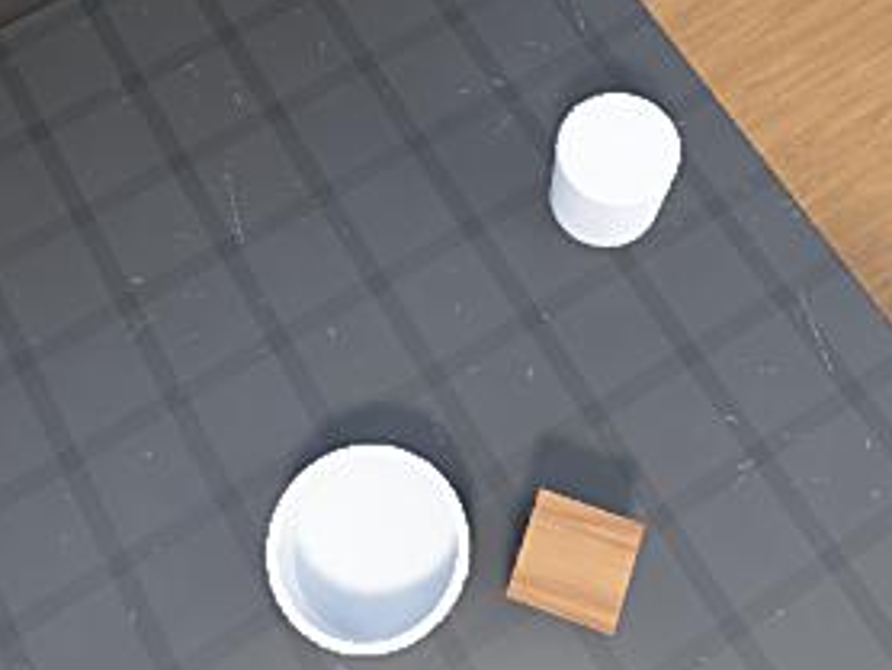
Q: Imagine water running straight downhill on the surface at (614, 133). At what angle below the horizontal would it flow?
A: around 0°
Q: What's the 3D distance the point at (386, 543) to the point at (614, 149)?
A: around 7.1 inches
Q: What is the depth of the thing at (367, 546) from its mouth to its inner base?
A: around 1.2 inches
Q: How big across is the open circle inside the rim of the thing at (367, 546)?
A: around 2.6 inches
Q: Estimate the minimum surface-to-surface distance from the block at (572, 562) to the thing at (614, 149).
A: around 4.3 inches
